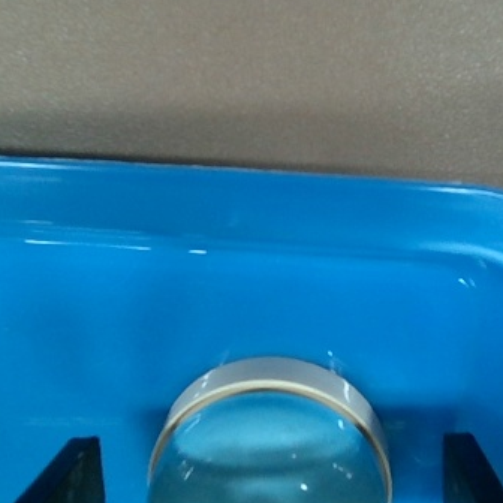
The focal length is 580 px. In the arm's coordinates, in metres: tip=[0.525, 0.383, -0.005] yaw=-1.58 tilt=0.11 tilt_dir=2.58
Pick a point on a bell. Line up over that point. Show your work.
Bell: at (271, 470)
Where the gripper would land: (272, 445)
Error right in the picture ≈ 0.005 m
Error up in the picture ≈ 0.015 m (measured parallel to the ground, though from here the point appears below the landing spot)
Picture right, in the arm's axes = (cos(yaw), sin(yaw)) = (cos(-1.58), sin(-1.58)) = (-0.009, -1.000)
Picture up, in the arm's axes = (-sin(yaw), cos(yaw)) = (1.000, -0.009)
Move = error right × picture right + error up × picture up = 0.005 × (-0.009, -1.000) + 0.015 × (1.000, -0.009) = (0.015, -0.005) m
New position = tip + move = (0.525, 0.383) + (0.015, -0.005) = (0.540, 0.378) m
Distance to move = √(0.015² + (-0.005)²) = 0.016 m
Lined up before the move (within 0.02 m)? 0.016 < 0.02, so yes
